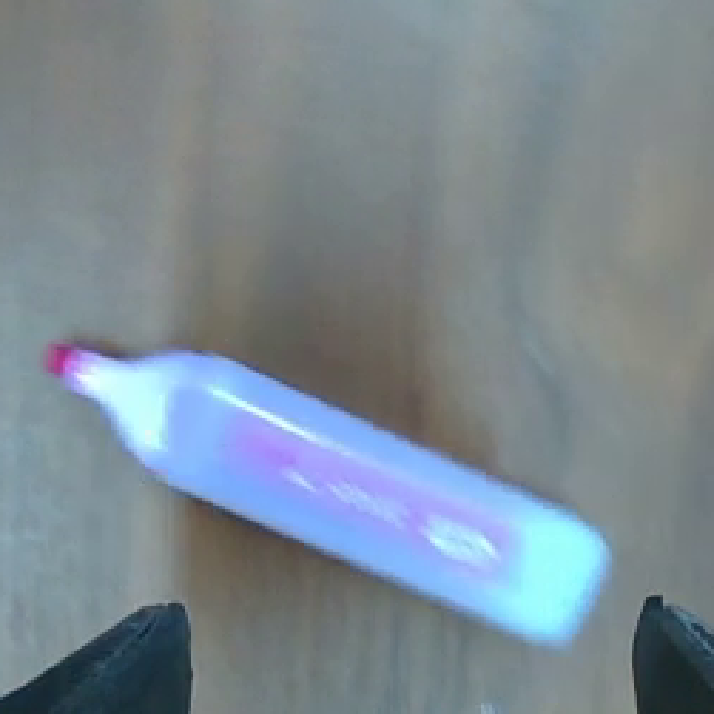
Give the depth of the stubby pink marker at pixel (246, 445) relative to the camera.
=> 18.5 centimeters
For my lab report, what is the width of the stubby pink marker at pixel (246, 445)?
=> 2.3 centimeters
